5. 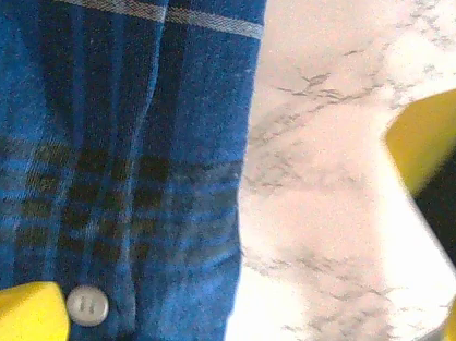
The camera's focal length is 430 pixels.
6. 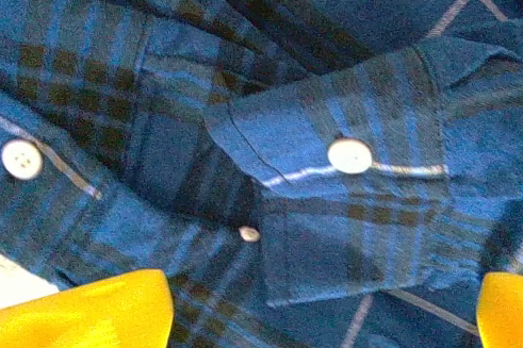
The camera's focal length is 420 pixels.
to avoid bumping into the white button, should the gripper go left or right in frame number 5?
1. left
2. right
2.
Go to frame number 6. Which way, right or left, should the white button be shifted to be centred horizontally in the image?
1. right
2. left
2.
